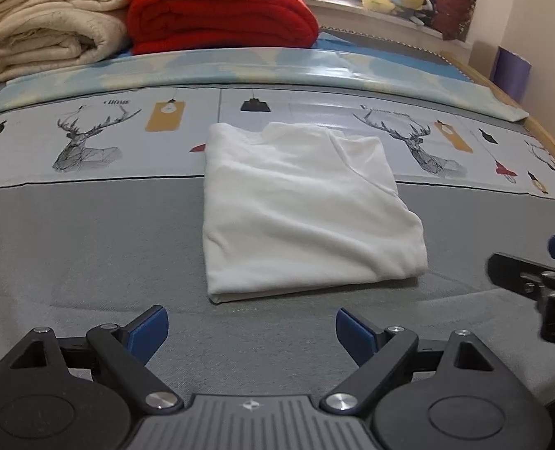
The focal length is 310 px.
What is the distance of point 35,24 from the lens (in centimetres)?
57.2

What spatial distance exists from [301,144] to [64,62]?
857 mm

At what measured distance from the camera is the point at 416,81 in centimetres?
83.1

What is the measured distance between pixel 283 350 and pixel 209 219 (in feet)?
0.495

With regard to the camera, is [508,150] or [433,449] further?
[508,150]

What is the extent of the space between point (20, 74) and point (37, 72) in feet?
0.296

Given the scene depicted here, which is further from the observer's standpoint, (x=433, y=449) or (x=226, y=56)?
(x=226, y=56)

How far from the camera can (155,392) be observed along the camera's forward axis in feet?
0.195

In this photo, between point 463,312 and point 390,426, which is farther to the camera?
point 463,312

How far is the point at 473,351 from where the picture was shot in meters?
0.078

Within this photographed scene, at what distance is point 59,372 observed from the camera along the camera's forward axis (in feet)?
0.184

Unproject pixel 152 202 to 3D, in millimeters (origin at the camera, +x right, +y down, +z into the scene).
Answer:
(-157, -29, 362)

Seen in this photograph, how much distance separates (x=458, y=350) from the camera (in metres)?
0.080

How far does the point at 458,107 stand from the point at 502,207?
476mm

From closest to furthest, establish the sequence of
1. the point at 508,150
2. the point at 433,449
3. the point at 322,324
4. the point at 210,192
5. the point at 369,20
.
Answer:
the point at 433,449, the point at 322,324, the point at 210,192, the point at 508,150, the point at 369,20

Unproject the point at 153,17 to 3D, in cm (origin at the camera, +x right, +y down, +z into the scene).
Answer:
(-34.7, -61.4, 69.3)

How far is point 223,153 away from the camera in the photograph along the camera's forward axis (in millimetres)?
366

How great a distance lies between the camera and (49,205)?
0.337 metres

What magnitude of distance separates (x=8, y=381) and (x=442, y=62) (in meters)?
1.668

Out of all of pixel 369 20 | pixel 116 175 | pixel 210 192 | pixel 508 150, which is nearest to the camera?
pixel 210 192

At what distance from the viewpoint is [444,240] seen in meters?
0.374

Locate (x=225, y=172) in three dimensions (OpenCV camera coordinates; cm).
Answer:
(-5.8, -5.9, 34.1)

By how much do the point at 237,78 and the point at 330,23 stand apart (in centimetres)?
89.5
